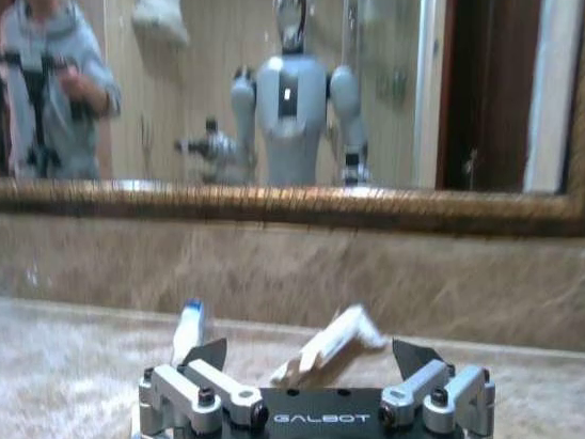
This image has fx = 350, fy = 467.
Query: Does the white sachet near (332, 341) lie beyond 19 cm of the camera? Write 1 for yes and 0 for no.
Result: 1
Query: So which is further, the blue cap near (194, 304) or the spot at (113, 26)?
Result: The spot at (113, 26)
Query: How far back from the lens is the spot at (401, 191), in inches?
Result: 20.2 in
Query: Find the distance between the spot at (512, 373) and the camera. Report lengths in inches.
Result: 18.3 in
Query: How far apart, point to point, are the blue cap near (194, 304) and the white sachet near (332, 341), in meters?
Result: 0.234 m
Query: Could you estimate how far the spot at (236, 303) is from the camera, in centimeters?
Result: 58.7 cm
